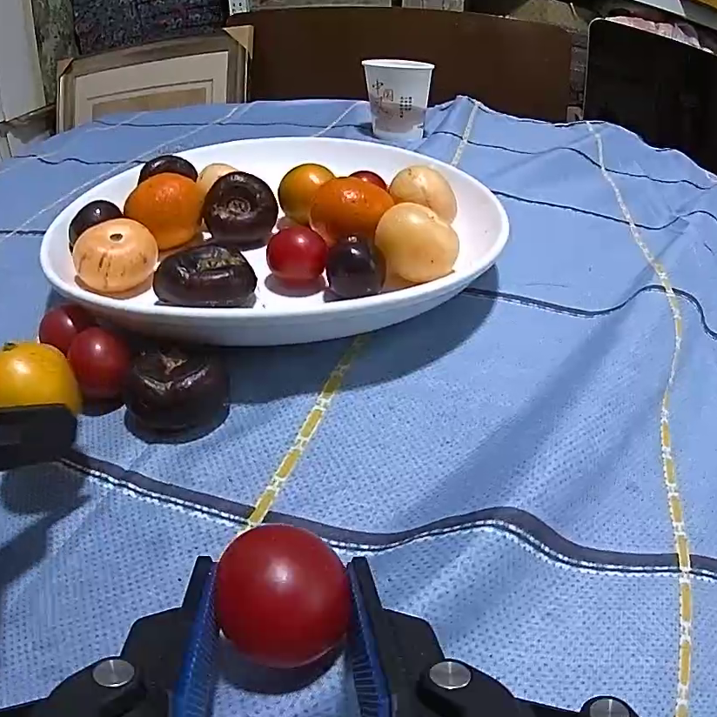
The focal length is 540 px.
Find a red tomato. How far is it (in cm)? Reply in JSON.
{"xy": [283, 596], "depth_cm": 10.7}
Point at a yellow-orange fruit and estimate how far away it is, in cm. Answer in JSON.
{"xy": [29, 378], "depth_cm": 16.2}
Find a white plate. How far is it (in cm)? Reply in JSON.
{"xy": [481, 255], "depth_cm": 23.0}
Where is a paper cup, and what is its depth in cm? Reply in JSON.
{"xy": [396, 98], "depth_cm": 44.5}
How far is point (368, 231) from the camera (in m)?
0.251
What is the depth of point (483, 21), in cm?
93.6
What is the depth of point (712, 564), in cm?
13.8
